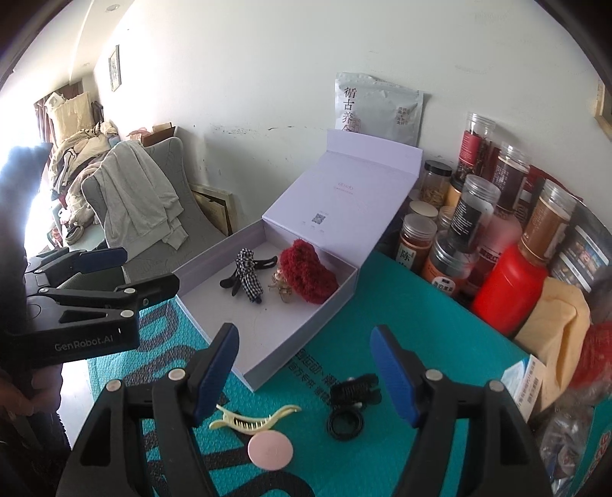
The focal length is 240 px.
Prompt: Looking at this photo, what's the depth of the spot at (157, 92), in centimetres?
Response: 80.6 cm.

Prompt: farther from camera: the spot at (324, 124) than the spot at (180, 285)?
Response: Yes.

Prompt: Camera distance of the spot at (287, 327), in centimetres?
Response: 34.3 cm.

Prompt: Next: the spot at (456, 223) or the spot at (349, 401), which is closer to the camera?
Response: The spot at (349, 401).

